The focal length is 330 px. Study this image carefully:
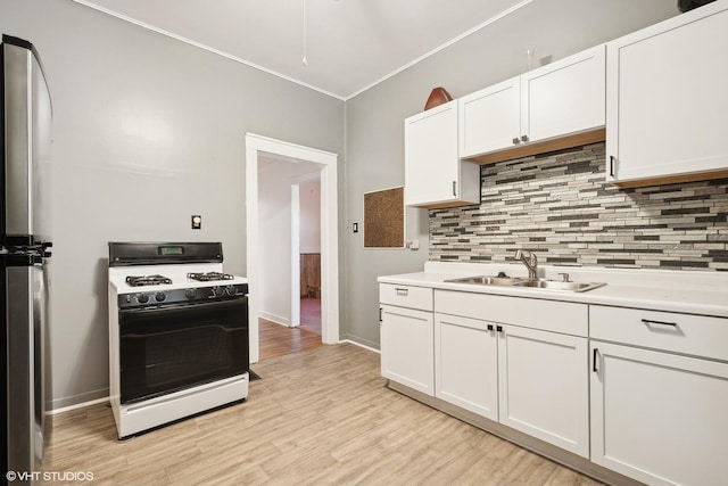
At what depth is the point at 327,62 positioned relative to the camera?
10.2 ft

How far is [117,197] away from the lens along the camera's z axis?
2430 mm

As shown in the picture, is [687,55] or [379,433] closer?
[687,55]

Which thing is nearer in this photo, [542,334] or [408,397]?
[542,334]

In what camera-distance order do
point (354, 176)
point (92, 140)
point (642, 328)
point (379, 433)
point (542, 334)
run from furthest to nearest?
point (354, 176) > point (92, 140) > point (379, 433) > point (542, 334) > point (642, 328)

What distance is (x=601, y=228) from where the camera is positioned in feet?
6.52

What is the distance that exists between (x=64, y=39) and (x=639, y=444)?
4018 mm

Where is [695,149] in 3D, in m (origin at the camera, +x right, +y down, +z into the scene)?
(1.51, -0.43, 1.49)

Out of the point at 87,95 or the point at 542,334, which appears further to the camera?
the point at 87,95

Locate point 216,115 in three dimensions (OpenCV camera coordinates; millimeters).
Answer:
(-1305, -1128, 2896)

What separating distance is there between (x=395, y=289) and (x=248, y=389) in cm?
137

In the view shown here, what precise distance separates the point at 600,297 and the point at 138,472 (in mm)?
2369

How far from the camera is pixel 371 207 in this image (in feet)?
11.6

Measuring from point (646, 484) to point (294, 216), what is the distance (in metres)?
3.97

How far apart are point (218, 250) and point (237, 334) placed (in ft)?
2.73

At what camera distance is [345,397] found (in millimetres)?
2436

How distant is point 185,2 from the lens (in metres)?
2.32

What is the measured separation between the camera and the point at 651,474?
4.50 feet

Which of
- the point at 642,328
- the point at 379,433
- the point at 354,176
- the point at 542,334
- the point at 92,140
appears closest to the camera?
the point at 642,328

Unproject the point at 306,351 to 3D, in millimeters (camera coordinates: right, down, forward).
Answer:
(-616, 1159, 3508)

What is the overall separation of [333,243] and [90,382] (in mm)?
2345

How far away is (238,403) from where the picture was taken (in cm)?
234

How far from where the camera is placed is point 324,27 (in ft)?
8.53
